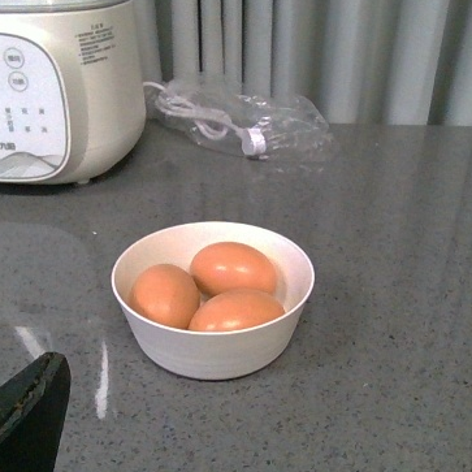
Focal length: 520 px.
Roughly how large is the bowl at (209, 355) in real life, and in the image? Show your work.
Physical size ≈ 11.0 cm
Edges: (117, 301), (306, 301)
Size in the image = 306 - 117 = 189 px
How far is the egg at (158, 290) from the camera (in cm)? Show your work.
Physical size ≈ 4.0 cm
Edges: (137, 280), (195, 309)
Size in the image = √((195 - 137)² + (309 - 280)²) = 65 px
Depth = focal length · physical size / size in the image = 520 · 4.0 / 65 = 32.0 cm
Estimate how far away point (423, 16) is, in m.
0.65
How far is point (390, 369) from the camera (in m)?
0.30
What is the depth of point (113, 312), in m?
0.35
